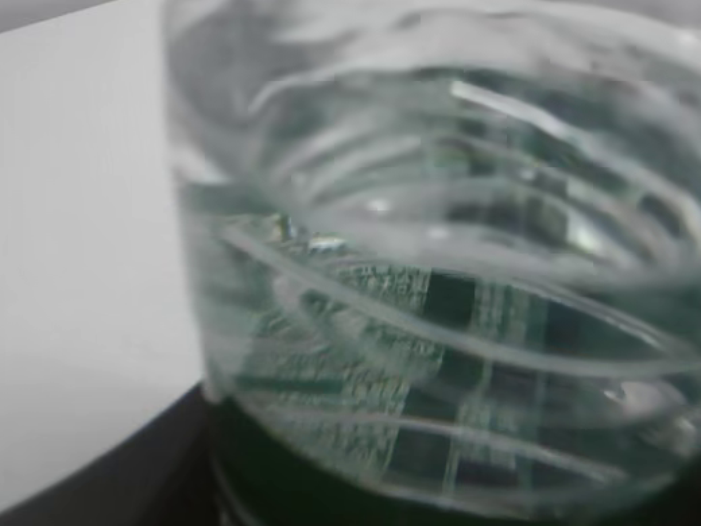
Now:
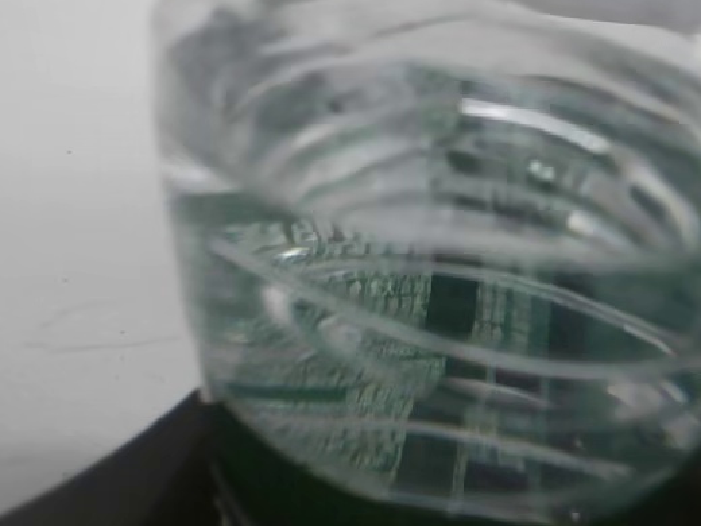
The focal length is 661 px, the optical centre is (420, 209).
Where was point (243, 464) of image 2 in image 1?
on the gripper
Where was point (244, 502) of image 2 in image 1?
on the gripper
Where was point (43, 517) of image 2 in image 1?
on the gripper
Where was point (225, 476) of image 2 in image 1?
on the gripper
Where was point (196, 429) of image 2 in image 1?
on the gripper
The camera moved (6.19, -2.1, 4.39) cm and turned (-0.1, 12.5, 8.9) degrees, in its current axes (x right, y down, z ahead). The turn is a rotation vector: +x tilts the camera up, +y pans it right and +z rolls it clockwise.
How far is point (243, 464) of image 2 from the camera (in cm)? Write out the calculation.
In image 1: it moves with the camera, so can't triangulate
Estimated depth ≈ 9.5 cm
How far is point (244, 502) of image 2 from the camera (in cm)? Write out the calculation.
In image 1: it moves with the camera, so can't triangulate
Estimated depth ≈ 9.6 cm
